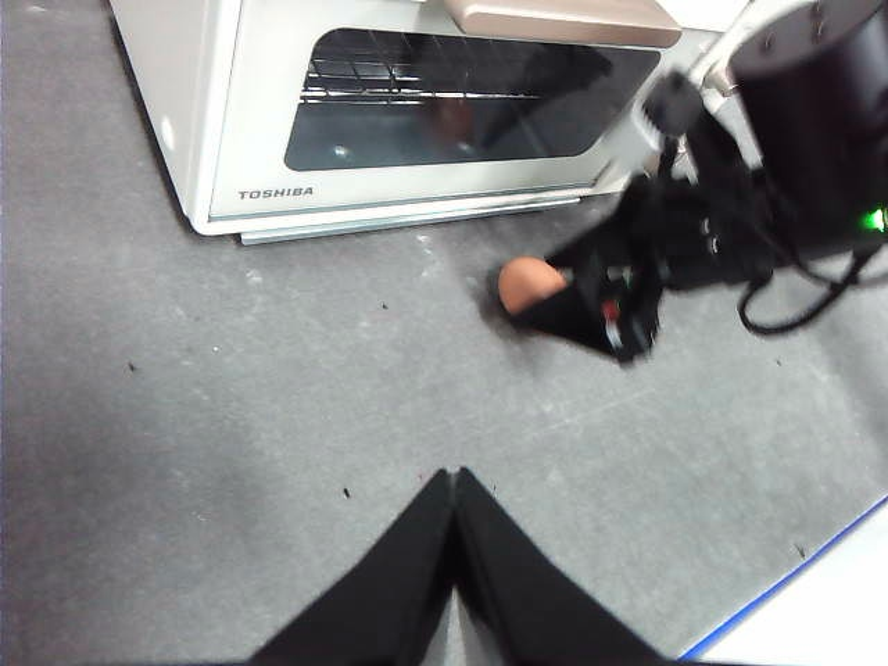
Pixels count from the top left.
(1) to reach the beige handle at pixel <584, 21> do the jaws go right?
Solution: yes
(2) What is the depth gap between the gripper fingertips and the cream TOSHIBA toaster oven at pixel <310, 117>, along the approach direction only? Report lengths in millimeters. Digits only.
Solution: 205
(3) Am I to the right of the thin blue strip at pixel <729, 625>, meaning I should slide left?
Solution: no
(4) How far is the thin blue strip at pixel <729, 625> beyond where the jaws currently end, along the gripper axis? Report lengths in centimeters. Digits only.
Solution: 19.2
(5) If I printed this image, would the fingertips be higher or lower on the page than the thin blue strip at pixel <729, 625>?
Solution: higher
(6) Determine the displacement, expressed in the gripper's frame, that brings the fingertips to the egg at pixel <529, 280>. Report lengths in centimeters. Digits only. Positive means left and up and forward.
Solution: [-4.7, -3.9, 28.8]
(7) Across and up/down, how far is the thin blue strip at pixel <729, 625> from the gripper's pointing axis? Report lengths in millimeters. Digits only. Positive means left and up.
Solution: [-165, -228]
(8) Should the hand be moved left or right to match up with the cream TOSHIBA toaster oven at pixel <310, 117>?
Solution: left
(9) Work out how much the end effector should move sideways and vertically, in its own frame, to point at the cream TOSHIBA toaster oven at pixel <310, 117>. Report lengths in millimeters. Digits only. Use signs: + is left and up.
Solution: [68, 63]
